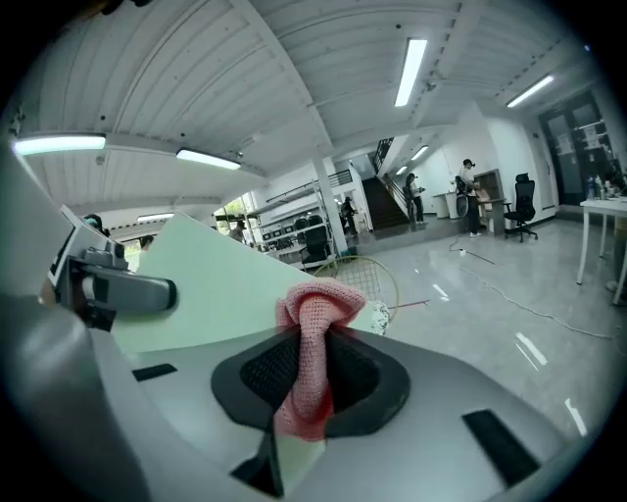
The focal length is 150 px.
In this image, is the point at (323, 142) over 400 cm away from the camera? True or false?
false
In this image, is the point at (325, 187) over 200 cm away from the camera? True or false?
true
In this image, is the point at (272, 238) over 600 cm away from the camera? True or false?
false
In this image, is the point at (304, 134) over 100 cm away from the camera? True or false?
true
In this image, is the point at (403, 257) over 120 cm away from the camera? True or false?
true
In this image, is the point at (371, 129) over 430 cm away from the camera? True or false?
false
